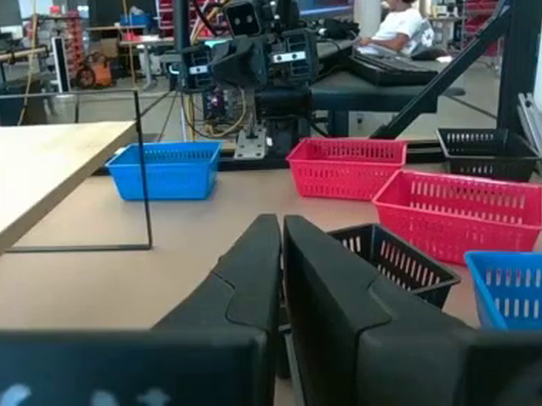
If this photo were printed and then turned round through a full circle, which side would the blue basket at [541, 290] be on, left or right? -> Right
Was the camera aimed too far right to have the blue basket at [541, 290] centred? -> No
